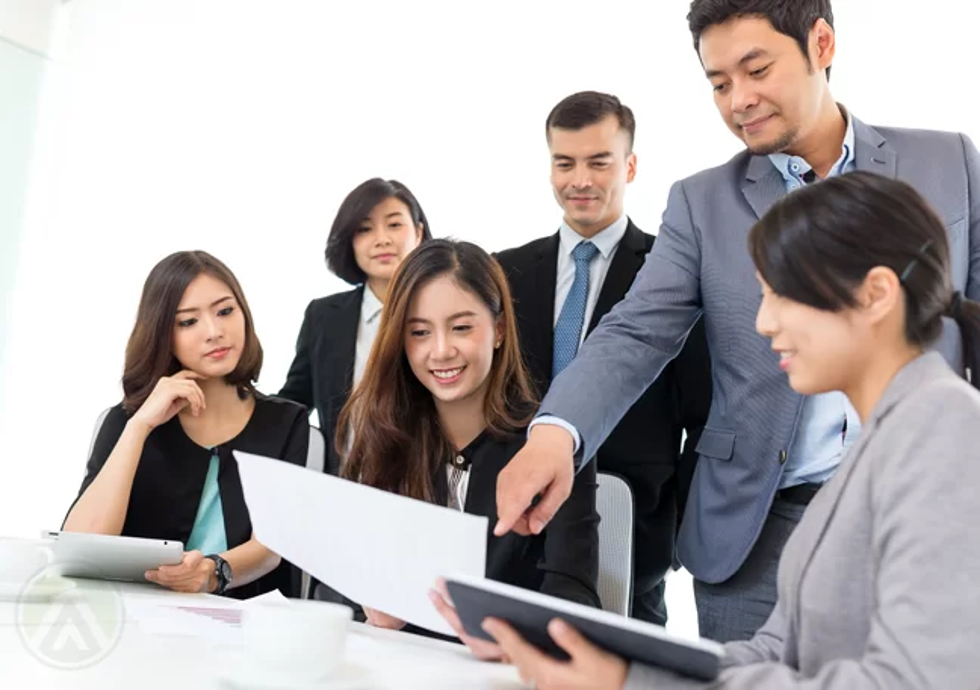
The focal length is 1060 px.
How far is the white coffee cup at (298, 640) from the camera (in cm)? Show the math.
Edge pixels: (243, 640), (346, 640)
Physical size ~ 11.1 cm
Apparent size = 346 - 243 = 103 px
Depth = focal length * physical size / apparent size = 1060 * 11.1 / 103 = 114.2 cm
